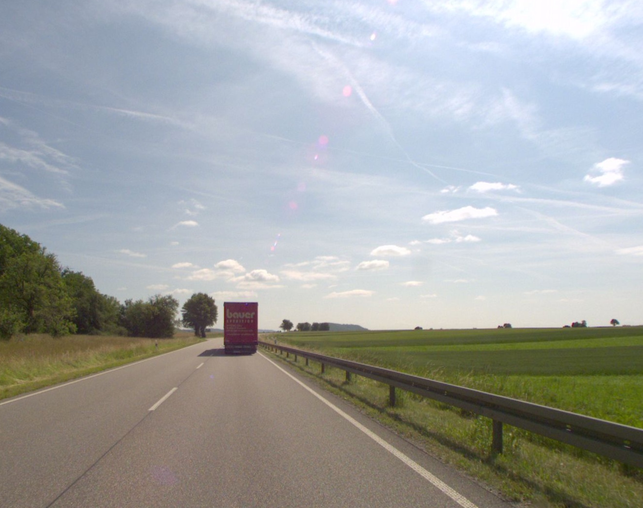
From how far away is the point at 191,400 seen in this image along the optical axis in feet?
33.4

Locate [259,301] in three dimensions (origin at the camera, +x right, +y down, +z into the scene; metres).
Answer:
(-4.71, 3.41, 34.34)

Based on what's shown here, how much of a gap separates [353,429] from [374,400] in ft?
10.5

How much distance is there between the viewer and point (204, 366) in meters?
21.5

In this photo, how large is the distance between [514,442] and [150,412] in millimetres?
6219

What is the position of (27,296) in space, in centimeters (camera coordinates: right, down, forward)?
(-3603, 472, 5242)

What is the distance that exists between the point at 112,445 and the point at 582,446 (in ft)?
17.6

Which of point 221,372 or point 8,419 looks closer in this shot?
point 8,419

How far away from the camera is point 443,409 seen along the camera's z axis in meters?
10.2

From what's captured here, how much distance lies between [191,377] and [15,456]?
1098cm

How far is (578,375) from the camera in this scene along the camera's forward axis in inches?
1530

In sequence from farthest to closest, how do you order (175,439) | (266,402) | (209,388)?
(209,388)
(266,402)
(175,439)

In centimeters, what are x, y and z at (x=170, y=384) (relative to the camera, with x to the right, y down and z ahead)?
(-465, 388, 1353)

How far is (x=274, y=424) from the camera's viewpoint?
7.58m

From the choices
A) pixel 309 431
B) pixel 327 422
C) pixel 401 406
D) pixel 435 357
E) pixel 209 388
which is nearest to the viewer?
pixel 309 431

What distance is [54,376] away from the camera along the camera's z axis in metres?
16.5

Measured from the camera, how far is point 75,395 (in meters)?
10.9

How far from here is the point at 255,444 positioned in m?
6.16

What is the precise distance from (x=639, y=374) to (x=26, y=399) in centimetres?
4251

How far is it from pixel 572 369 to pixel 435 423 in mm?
36770

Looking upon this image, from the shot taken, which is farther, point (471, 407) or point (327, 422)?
point (327, 422)

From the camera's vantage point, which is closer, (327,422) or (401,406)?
(327,422)

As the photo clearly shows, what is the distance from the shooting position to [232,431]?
22.9ft
